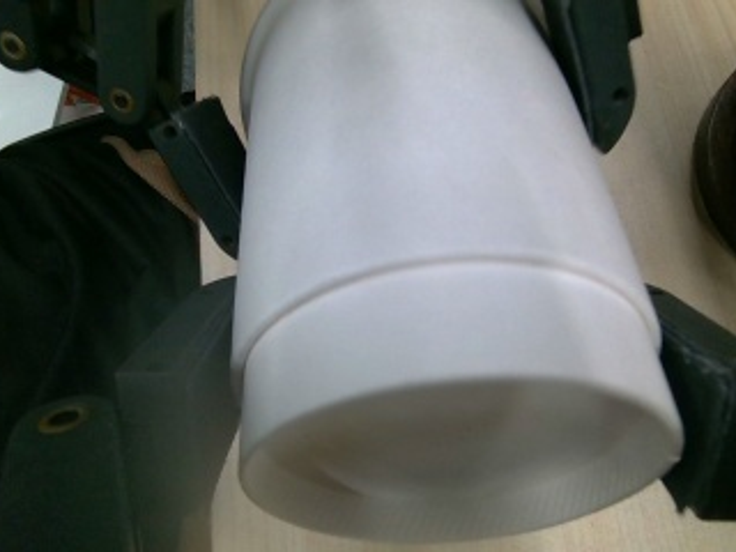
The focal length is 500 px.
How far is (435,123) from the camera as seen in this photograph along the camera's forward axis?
0.218 ft

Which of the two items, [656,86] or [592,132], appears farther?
[656,86]

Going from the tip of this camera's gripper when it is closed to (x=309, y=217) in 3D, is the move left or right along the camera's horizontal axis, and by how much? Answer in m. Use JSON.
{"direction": "left", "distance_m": 0.019}

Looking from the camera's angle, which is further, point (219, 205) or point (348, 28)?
point (219, 205)

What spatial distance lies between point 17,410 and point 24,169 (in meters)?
0.144

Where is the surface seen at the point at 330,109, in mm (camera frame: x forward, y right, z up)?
(73, -5, 24)

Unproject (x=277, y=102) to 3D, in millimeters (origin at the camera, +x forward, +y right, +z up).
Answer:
(82, -15, 29)

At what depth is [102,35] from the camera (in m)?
0.096

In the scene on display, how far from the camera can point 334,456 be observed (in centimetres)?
6.2

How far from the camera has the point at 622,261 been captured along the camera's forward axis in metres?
0.065

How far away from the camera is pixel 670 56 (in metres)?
0.191

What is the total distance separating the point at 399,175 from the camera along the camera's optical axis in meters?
0.062

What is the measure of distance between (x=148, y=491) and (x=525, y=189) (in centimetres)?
5.8

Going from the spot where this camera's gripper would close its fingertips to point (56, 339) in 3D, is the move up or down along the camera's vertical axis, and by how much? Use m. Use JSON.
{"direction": "down", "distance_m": 0.023}

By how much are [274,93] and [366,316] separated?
4.9cm

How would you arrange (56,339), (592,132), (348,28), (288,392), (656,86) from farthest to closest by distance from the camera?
(56,339) > (656,86) > (592,132) > (348,28) > (288,392)

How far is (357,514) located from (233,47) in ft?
0.709

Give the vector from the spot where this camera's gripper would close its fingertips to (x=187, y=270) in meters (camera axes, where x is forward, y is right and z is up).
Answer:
(0.156, -0.107, 0.009)

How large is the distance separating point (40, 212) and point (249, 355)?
25.8 cm

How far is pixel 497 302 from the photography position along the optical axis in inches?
2.08

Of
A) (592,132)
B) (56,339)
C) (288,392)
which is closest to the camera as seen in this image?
(288,392)

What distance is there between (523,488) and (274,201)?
57mm

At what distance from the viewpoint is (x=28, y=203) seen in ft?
0.878

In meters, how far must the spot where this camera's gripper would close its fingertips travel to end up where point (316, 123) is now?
0.052

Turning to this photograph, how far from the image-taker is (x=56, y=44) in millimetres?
101

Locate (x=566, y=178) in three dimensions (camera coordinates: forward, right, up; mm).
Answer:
(67, 27, 13)
